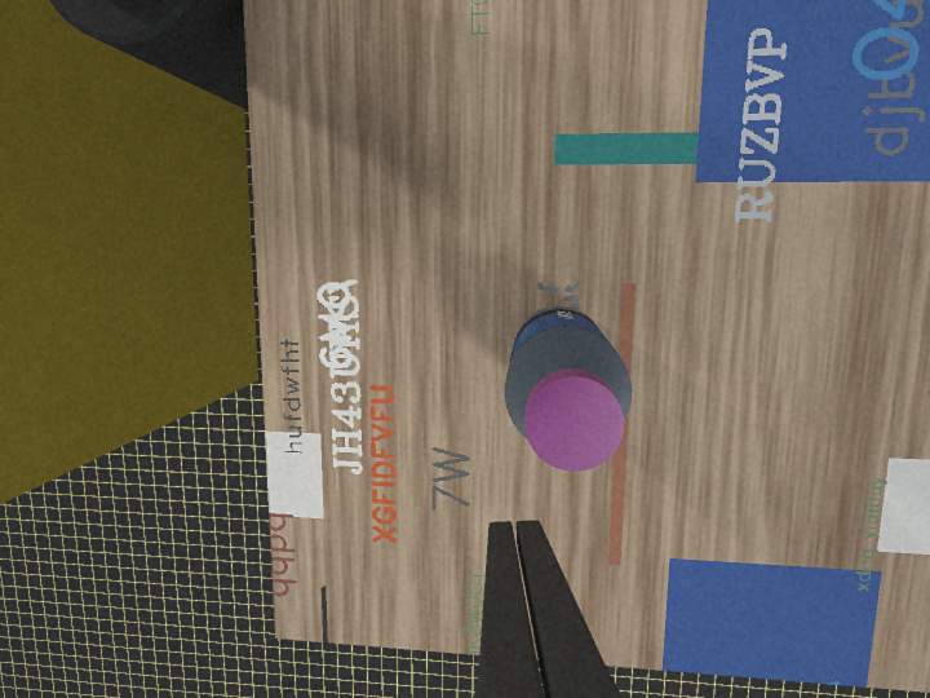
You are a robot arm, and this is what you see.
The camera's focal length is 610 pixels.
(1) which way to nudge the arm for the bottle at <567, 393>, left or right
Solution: right
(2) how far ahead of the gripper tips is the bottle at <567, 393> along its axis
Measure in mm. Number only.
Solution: 53
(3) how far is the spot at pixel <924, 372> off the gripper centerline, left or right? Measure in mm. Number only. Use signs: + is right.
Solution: 216
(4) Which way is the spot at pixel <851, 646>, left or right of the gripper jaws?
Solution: right
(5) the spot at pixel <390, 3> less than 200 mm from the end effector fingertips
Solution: Nope
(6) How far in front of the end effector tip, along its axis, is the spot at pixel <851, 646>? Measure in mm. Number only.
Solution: 157
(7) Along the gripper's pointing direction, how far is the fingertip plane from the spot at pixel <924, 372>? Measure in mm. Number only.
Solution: 161
